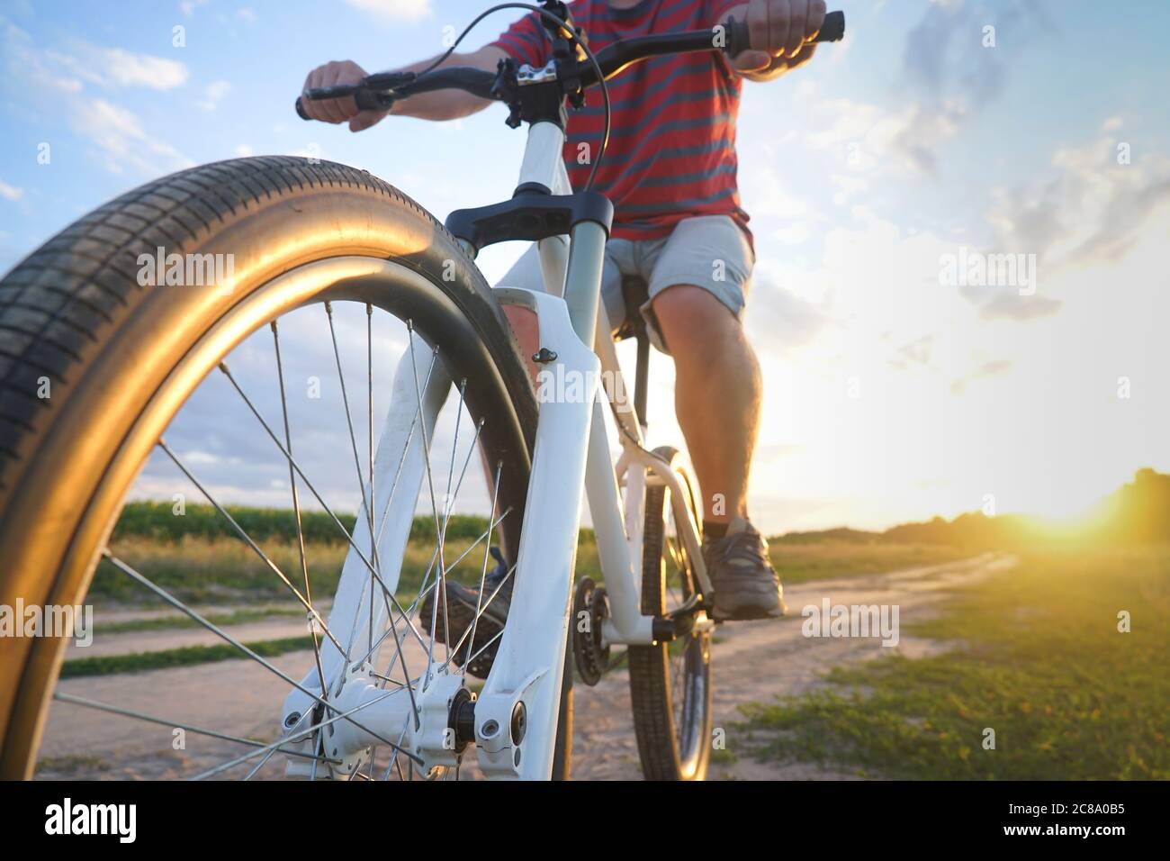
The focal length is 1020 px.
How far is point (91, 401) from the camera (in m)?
0.546
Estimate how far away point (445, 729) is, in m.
0.786
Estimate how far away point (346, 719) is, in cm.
77.5
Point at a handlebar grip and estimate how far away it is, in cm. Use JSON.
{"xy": [744, 36], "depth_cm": 100.0}
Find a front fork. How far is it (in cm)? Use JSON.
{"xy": [534, 592], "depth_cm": 83.3}
